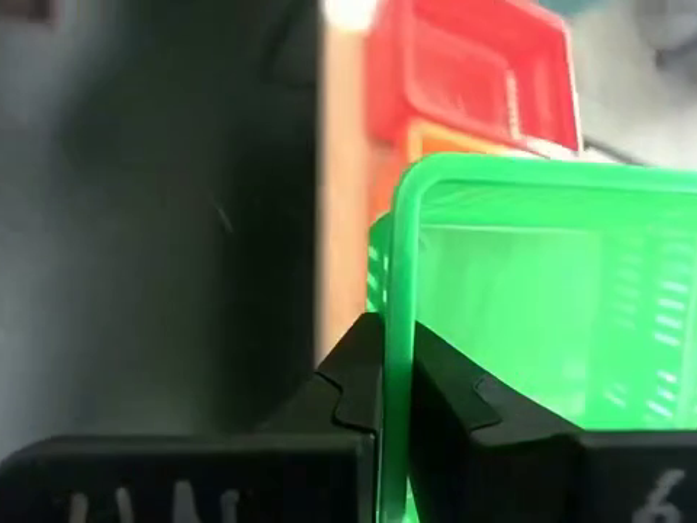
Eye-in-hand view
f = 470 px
### How far are the point at (x=193, y=156) and the point at (x=376, y=352) from each other? Report lengths in millimeters. Reply in plain English.
Approximately 367 millimeters.

### How far are the point at (x=199, y=173) and the point at (x=263, y=230) from each other? Report lengths in millimeters. Reply in plain English.
Approximately 72 millimeters.

### How far are the point at (x=596, y=374) and the point at (x=138, y=34) from each other? Report lengths in millimeters. Reply in plain English.
Approximately 427 millimeters.

### The point at (x=596, y=374) and the point at (x=193, y=156): which is further from the camera? Reply in plain English.
The point at (x=193, y=156), by depth.

### Check whether the point at (x=376, y=352) lies at a greater depth than the point at (x=350, y=86).
No.

### Find the depth of the point at (x=263, y=230). Report lengths in millimeters. Reply in plain English.
The depth is 425 millimeters.

